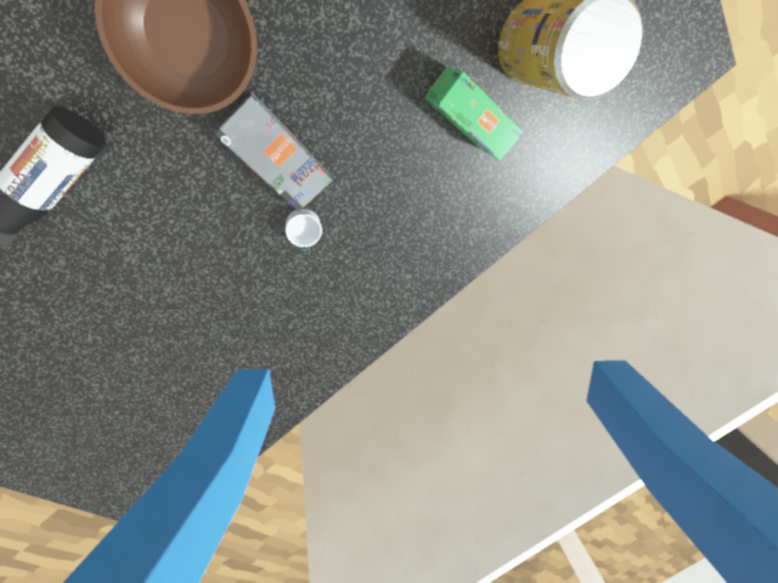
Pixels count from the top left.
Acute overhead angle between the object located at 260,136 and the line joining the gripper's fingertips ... 52°
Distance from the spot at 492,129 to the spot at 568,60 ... 9.4 cm
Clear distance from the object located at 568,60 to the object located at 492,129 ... 3.2 cm
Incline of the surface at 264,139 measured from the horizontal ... 0°
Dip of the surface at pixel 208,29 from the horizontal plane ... 0°
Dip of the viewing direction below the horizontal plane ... 55°
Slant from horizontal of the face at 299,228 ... 0°
